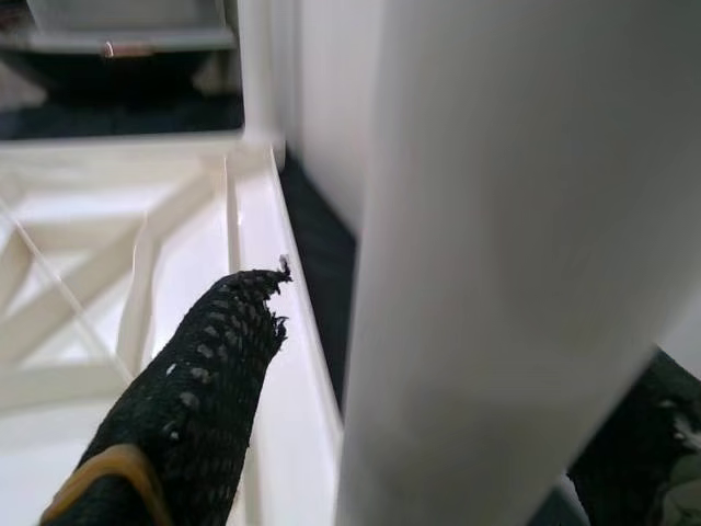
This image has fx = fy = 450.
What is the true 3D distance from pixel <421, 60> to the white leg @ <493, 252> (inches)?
0.9 in.
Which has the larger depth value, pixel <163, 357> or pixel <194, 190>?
Pixel <194, 190>.
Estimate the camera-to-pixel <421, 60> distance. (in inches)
2.0 in.
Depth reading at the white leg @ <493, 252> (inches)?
2.0 in.
